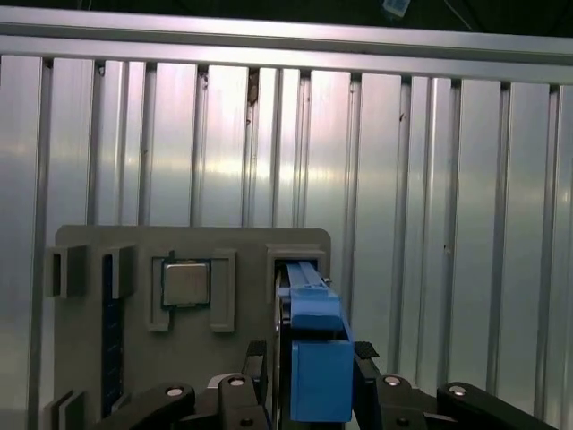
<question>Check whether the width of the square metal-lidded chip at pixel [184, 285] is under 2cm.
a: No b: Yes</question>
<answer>a</answer>
